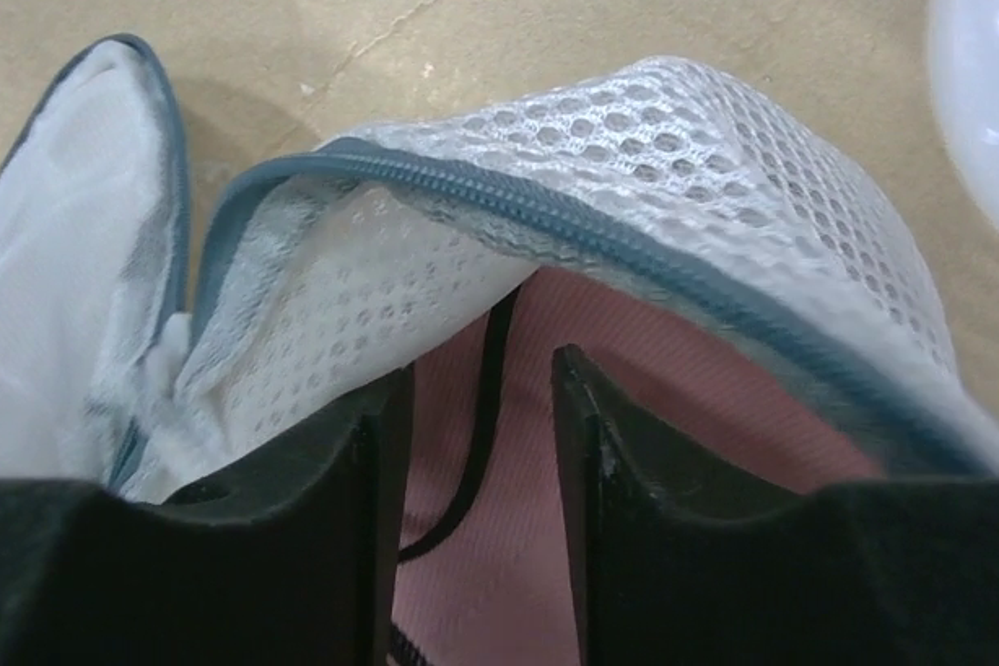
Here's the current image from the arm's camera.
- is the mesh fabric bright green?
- no, the mesh fabric is white.
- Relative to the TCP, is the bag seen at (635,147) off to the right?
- yes
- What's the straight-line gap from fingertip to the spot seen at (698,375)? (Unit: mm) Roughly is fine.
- 56 mm
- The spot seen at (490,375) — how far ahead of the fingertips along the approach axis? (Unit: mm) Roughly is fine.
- 12 mm
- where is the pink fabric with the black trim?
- inside the open mesh bag
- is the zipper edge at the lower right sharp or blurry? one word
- blurry
